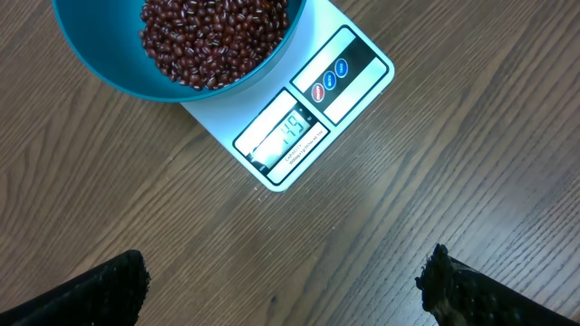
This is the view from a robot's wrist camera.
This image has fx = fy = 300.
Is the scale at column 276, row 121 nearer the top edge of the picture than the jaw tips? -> yes
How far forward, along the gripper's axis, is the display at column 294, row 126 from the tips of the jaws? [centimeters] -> 17.2 centimeters
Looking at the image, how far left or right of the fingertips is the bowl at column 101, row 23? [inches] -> left 5.5 inches
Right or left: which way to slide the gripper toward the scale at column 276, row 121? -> left
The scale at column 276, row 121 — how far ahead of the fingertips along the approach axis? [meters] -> 0.174 meters
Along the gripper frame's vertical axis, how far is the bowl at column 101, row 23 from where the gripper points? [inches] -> up 2.8 inches
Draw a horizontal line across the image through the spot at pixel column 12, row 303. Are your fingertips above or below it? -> above
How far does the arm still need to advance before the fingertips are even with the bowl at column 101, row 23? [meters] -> 0.168 meters
